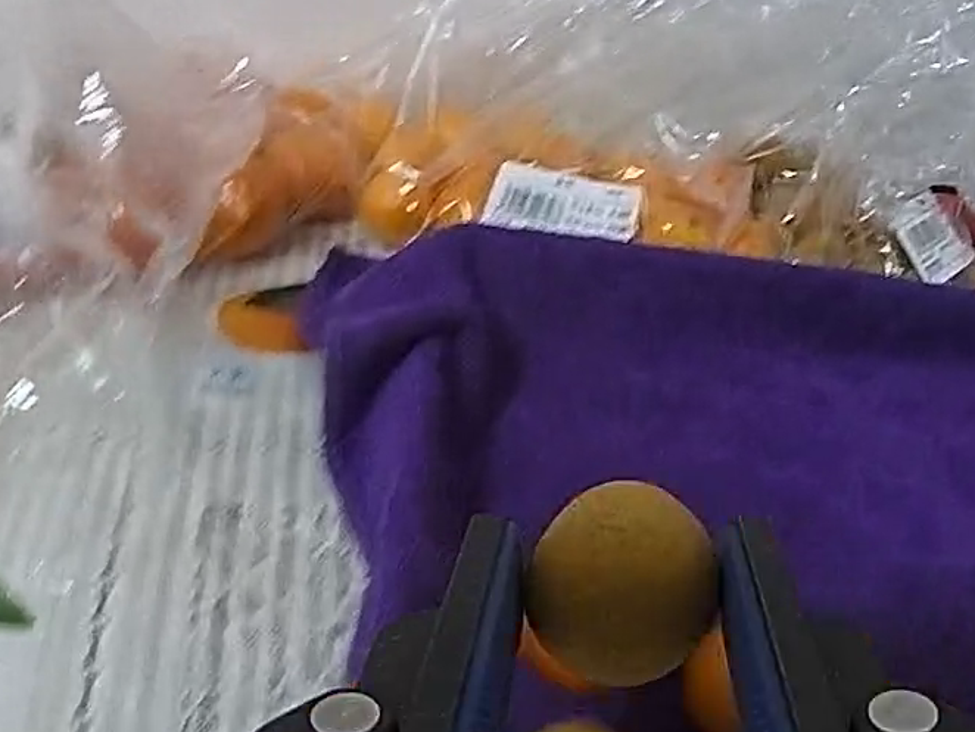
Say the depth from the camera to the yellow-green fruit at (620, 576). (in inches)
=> 4.4
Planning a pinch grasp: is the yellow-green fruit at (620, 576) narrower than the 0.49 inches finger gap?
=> No.
